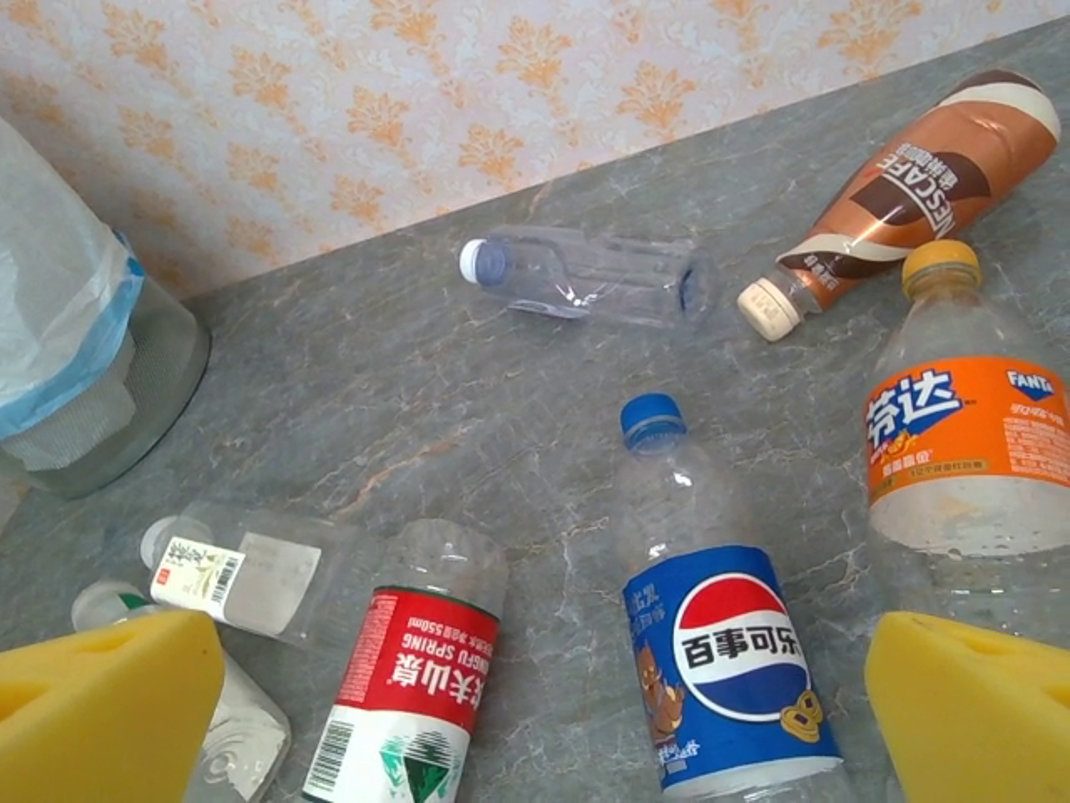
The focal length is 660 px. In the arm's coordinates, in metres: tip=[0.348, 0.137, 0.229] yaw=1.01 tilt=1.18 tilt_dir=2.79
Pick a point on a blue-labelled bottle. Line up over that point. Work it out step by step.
Blue-labelled bottle: pixel (741, 735)
Going straight down, the gripper lands at: (765, 789)
Error right in the image ~ -0.005 m
Error up in the image ~ 0.016 m
Image right, in the arm's axes = (cos(yaw), sin(yaw)) = (cos(1.01), sin(1.01)) = (0.532, 0.847)
Image up, in the arm's axes = (-sin(yaw), cos(yaw)) = (-0.847, 0.532)
Move = error right * image right + error up * image up = -0.005 * (0.532, 0.847) + 0.016 * (-0.847, 0.532) = (-0.016, 0.004) m
New position = tip + move = (0.348, 0.137) + (-0.016, 0.004) = (0.332, 0.141) m
Distance to move = sqrt((-0.016)**2 + 0.004**2) = 0.016 m
Already lined up (within 0.02 m)? 0.016 < 0.02, so yes
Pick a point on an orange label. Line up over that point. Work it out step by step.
Orange label: pixel (960, 417)
Going straight down, the gripper lands at: (765, 789)
Error right in the image ~ 0.093 m
Error up in the image ~ 0.104 m
Image right, in the arm's axes = (cos(yaw), sin(yaw)) = (cos(1.01), sin(1.01)) = (0.532, 0.847)
Image up, in the arm's axes = (-sin(yaw), cos(yaw)) = (-0.847, 0.532)
Move = error right * image right + error up * image up = 0.093 * (0.532, 0.847) + 0.104 * (-0.847, 0.532) = (-0.039, 0.134) m
New position = tip + move = (0.348, 0.137) + (-0.039, 0.134) = (0.309, 0.271) m
Distance to move = sqrt((-0.039)**2 + 0.134**2) = 0.140 m
Already lined up (within 0.02 m)? 0.140 >= 0.02, so no
